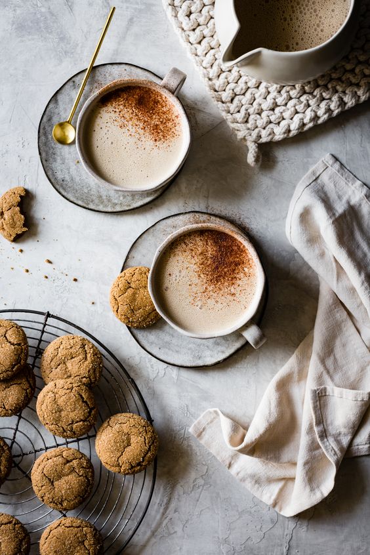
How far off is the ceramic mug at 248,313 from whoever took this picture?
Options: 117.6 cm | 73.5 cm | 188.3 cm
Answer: 73.5 cm
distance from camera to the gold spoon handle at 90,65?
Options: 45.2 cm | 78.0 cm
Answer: 78.0 cm
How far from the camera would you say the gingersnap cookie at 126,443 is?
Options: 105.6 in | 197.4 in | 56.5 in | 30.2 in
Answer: 30.2 in
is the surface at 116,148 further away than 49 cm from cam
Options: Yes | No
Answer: Yes
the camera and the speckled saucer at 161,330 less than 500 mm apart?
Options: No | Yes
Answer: No
